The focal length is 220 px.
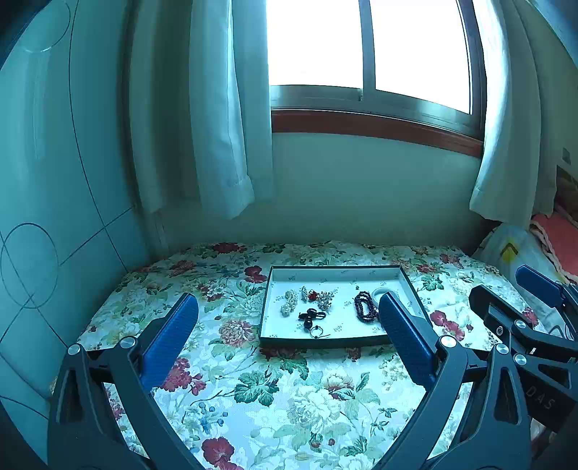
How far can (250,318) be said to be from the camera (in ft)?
1.416

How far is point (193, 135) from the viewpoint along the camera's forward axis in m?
0.440

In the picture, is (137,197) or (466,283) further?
(137,197)

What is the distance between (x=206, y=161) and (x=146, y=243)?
50.9 centimetres

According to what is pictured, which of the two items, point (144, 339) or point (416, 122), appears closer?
point (144, 339)

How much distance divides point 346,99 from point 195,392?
2.933 feet

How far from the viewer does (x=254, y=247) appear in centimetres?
71.6

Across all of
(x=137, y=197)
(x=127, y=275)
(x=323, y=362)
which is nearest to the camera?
(x=323, y=362)

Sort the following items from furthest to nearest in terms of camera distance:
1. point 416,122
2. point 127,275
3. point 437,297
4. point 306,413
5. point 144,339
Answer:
1. point 416,122
2. point 127,275
3. point 437,297
4. point 306,413
5. point 144,339

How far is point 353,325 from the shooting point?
0.407 metres

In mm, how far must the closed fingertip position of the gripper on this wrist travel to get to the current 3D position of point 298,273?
410

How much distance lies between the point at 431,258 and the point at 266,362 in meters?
0.605

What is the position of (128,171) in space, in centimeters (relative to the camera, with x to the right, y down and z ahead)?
(-56.3, -21.8, 61.3)

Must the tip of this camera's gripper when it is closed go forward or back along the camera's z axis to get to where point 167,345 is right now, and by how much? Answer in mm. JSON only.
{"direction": "back", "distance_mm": 52}

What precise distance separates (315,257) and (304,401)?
408mm

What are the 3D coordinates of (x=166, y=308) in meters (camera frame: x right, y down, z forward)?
(-0.282, 0.172, 0.439)

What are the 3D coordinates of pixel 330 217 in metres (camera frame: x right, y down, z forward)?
(0.139, -0.055, 0.740)

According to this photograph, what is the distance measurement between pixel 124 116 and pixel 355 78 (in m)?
0.825

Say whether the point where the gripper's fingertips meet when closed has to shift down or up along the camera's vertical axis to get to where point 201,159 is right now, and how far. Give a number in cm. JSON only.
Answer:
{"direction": "up", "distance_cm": 20.4}

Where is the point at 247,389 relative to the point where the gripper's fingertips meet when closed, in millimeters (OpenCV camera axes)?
(-65, 215, 158)

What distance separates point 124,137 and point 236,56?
0.466m

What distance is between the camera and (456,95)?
0.599 m

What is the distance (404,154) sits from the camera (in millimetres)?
633

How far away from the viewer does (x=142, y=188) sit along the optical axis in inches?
22.11

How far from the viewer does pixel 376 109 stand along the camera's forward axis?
662 millimetres

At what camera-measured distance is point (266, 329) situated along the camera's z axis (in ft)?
1.328

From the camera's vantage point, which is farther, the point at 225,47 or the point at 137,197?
the point at 137,197
